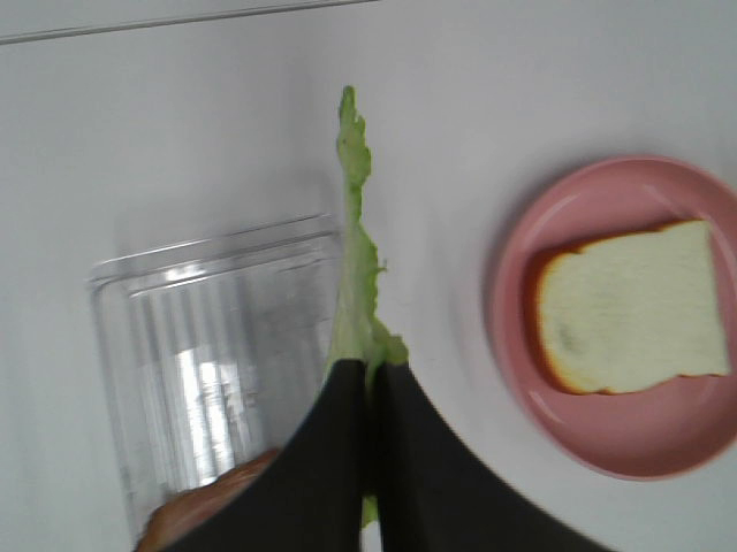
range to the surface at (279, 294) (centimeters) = 35.7
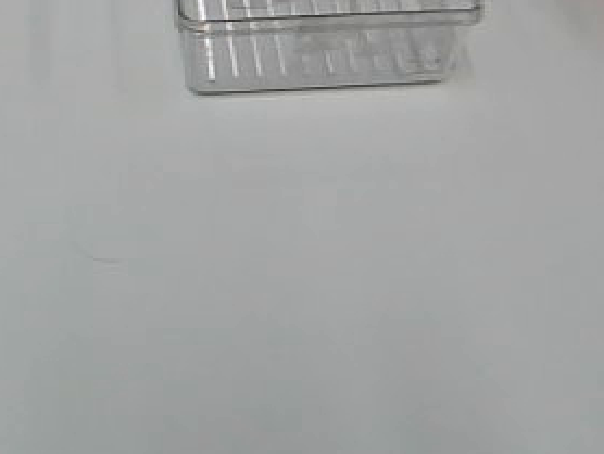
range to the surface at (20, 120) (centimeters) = 45.4
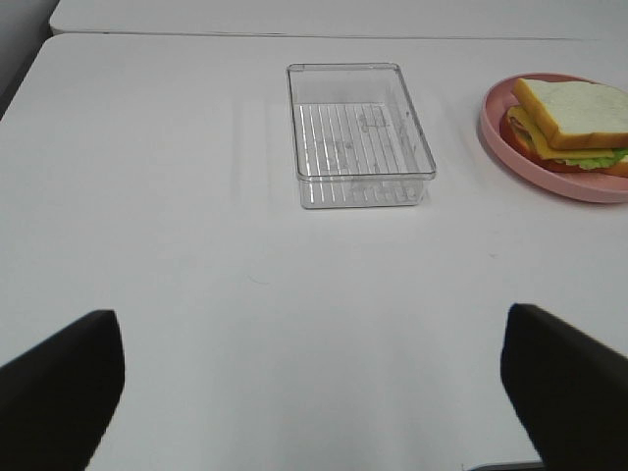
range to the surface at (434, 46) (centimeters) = 69.6
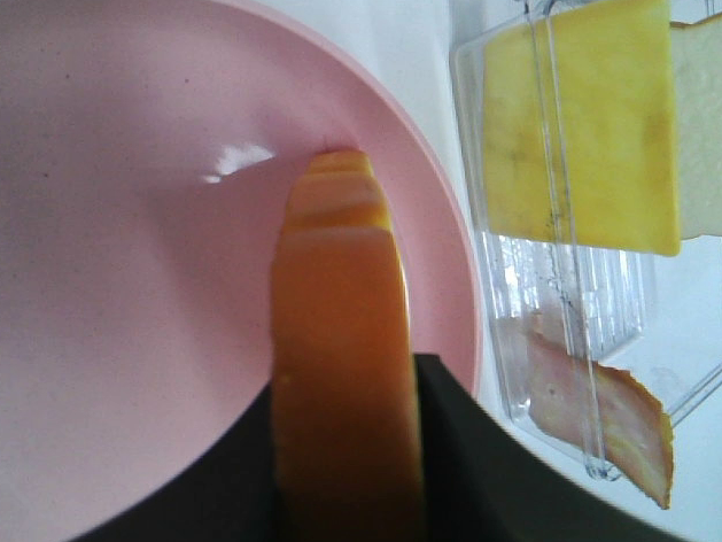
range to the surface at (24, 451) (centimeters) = 15.2
